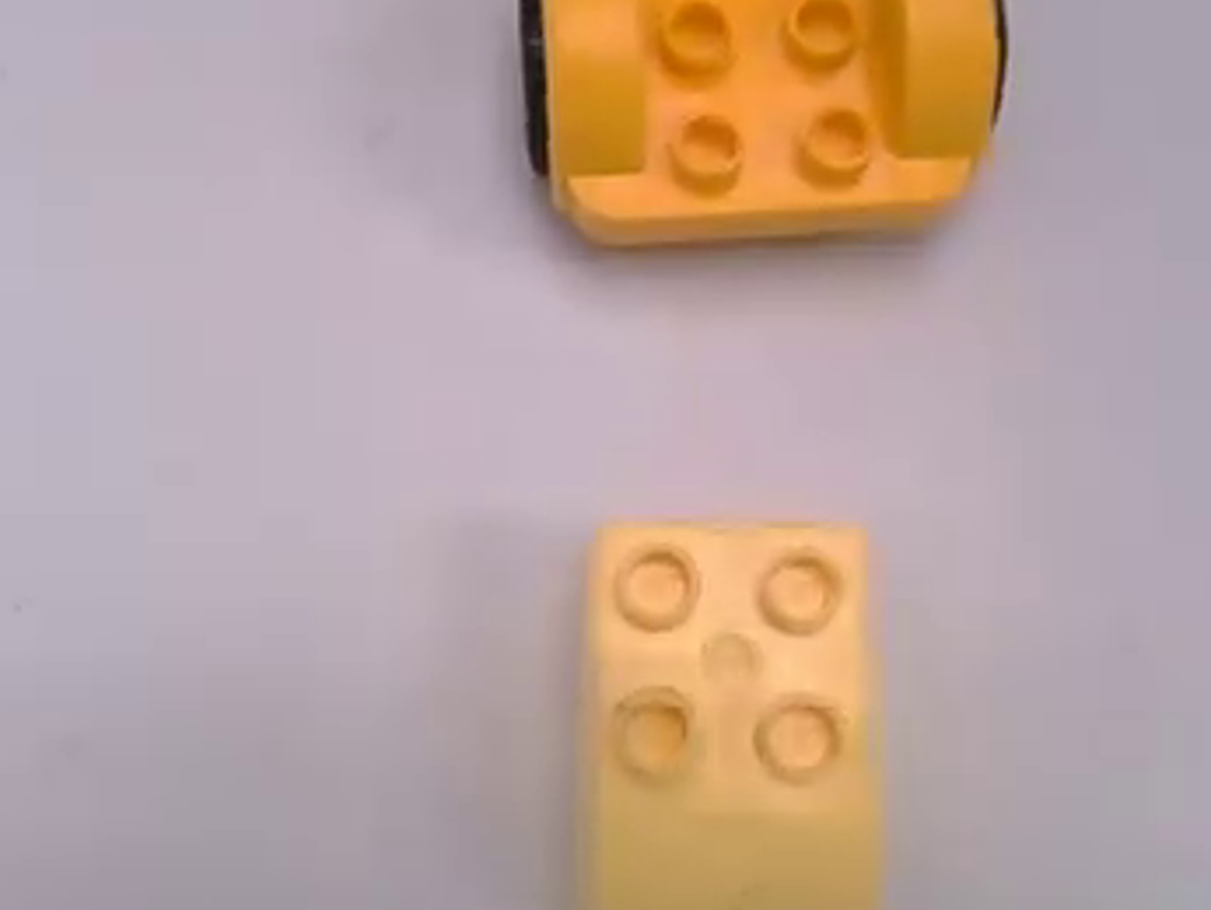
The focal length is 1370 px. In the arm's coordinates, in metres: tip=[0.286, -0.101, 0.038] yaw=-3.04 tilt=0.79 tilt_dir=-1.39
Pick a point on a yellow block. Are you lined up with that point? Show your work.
Yellow block: at (733, 827)
Spot straight below the gripper: (615, 818)
Error right in the image ≈ 0.013 m
Error up in the image ≈ 0.000 m
Image right, in the arm's axes = (cos(yaw), sin(yaw)) = (cos(-3.04), sin(-3.04)) = (-0.995, -0.101)
Image up, in the arm's axes = (-sin(yaw), cos(yaw)) = (0.101, -0.995)
Move = error right * image right + error up * image up = 0.013 * (-0.995, -0.101) + 0.000 * (0.101, -0.995) = (-0.013, -0.001) m
Target = tip + move = (0.286, -0.101) + (-0.013, -0.001) = (0.273, -0.102) m
Distance to move = sqrt((-0.013)^2 + (-0.001)^2) = 0.013 m
Lined up (within 0.02 m)? 0.013 < 0.02, so yes
